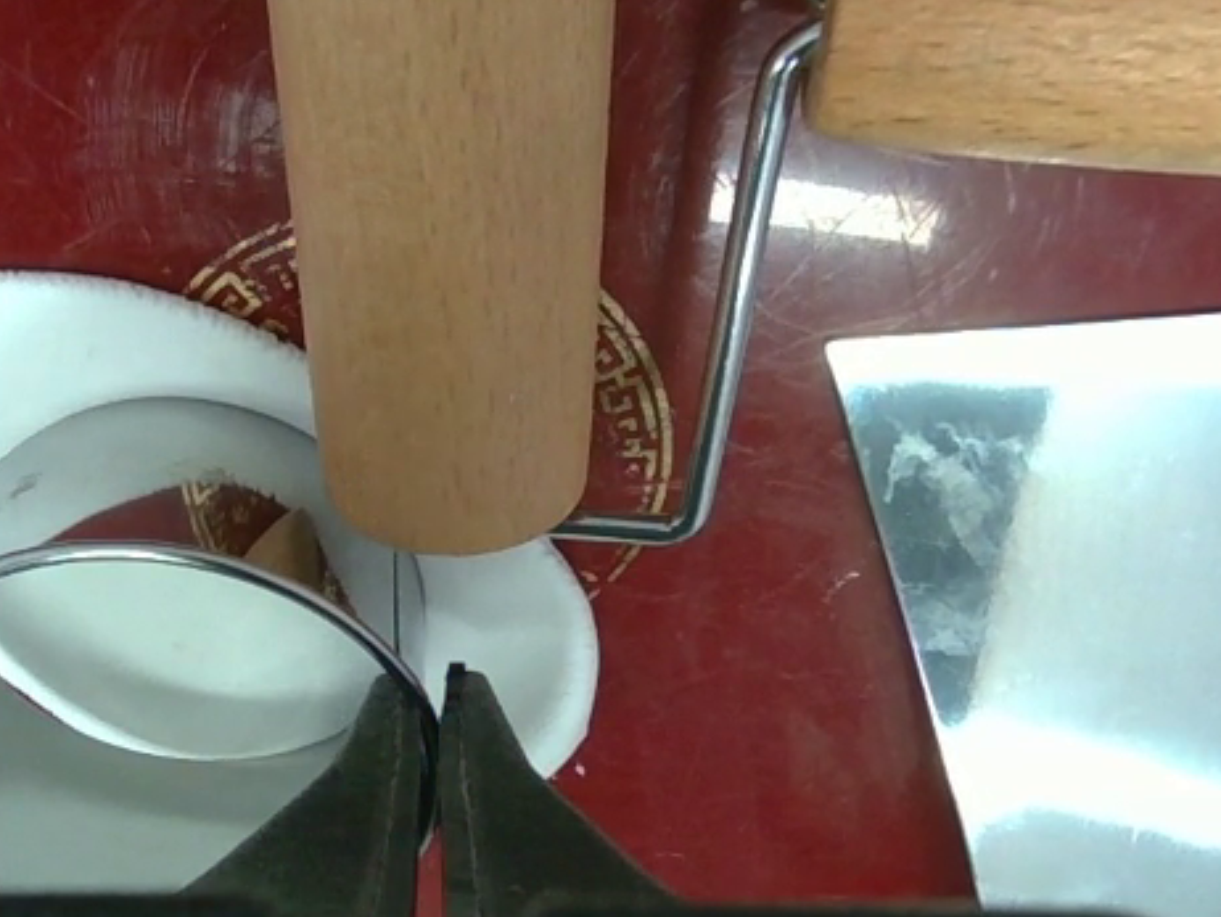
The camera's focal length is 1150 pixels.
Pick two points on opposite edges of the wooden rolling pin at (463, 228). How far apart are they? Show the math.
Actual span ≈ 2.8 cm
Edge pixels: (297, 228), (601, 228)
Apparent span = 601 - 297 = 304 px
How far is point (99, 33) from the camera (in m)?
0.120
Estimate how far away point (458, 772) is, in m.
0.106
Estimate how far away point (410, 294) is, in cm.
10.3
